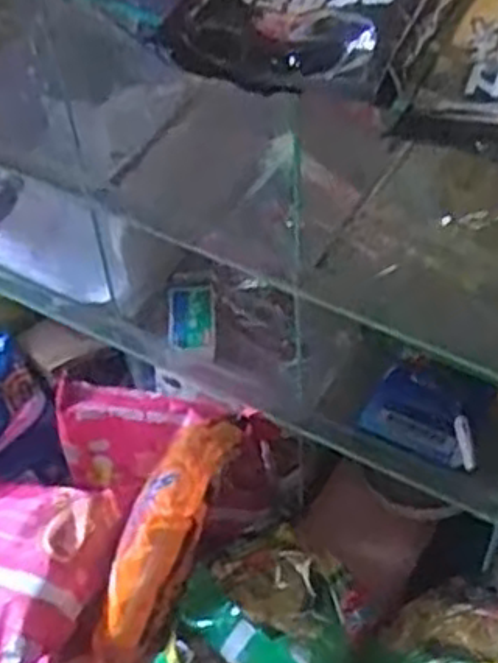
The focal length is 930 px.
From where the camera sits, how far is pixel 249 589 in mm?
512

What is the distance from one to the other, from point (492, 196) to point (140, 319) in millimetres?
234

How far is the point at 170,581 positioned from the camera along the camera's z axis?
1.643ft

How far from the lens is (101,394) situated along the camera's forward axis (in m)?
0.580

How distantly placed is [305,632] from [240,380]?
170 mm

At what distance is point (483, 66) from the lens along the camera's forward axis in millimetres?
343

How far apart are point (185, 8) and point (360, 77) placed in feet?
0.260

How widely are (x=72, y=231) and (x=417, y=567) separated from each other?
1.012ft

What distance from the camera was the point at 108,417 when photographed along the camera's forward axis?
1.866ft

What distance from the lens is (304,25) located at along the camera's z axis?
0.352 m

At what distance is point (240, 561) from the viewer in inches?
20.93

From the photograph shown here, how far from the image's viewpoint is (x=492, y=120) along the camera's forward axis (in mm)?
324

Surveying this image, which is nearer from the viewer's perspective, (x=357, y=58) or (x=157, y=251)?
(x=357, y=58)

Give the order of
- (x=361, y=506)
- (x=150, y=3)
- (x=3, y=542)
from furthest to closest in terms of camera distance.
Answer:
(x=361, y=506) → (x=3, y=542) → (x=150, y=3)

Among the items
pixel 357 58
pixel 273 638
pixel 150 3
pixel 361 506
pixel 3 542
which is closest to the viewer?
pixel 357 58

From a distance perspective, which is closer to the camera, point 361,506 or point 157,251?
point 157,251

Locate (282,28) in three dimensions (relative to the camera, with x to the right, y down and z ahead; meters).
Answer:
(0.013, -0.113, 0.354)

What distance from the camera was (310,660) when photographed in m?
0.477

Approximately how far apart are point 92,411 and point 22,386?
0.256 feet

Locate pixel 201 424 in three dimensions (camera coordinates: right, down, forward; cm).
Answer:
(-2.7, 5.4, 54.7)

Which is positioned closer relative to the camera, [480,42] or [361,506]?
[480,42]

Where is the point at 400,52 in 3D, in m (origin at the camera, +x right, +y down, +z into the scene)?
(0.055, -0.100, 0.335)

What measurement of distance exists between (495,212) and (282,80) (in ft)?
0.856
